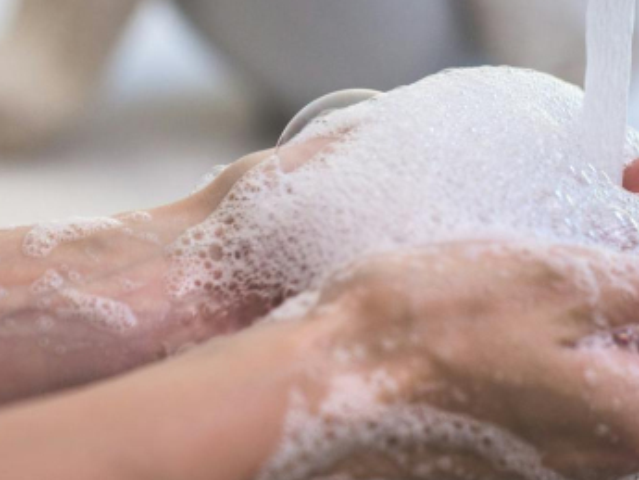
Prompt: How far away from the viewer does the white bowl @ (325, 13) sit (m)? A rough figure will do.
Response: That's 1.02 m.

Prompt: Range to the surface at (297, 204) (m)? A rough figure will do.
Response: Somewhere near 0.78 m.

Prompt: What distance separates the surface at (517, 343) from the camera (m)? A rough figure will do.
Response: Close to 0.69 m.

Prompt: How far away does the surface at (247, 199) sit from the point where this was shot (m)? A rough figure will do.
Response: It's 0.79 m away.

